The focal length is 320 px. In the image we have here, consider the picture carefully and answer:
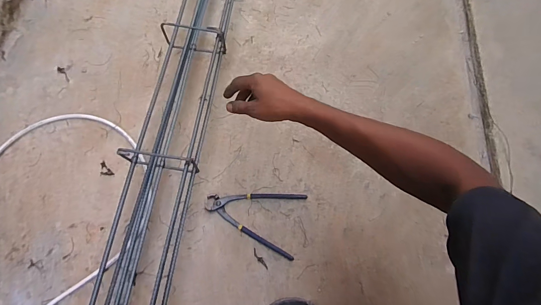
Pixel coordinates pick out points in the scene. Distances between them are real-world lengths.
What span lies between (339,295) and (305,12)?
0.747 metres

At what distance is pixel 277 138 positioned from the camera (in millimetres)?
764

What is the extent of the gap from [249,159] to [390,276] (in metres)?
0.385

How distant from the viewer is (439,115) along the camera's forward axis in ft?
2.659

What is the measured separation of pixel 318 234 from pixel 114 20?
78.2 centimetres

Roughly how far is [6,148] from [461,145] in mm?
1072

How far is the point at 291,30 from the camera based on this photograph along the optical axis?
35.40 inches

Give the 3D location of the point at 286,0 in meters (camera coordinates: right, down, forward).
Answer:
(0.048, -0.445, 0.937)

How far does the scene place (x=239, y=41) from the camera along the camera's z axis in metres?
0.871

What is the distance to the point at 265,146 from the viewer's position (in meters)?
0.752

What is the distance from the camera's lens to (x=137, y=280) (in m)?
0.631

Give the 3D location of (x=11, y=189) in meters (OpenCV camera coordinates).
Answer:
(-0.562, 0.081, 0.693)

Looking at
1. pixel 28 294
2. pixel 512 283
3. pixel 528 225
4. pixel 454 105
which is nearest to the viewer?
pixel 512 283

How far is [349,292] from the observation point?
0.640 metres

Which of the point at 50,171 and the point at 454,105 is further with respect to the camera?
the point at 454,105

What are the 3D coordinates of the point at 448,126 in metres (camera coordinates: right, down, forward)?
(0.444, -0.064, 0.795)

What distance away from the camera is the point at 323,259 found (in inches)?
25.94

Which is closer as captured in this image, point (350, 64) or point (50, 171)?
point (50, 171)

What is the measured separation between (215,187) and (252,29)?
0.464m

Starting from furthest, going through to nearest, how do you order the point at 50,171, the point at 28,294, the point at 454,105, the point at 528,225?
the point at 454,105, the point at 50,171, the point at 28,294, the point at 528,225

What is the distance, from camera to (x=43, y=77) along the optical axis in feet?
2.646

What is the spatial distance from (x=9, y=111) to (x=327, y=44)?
0.821 meters
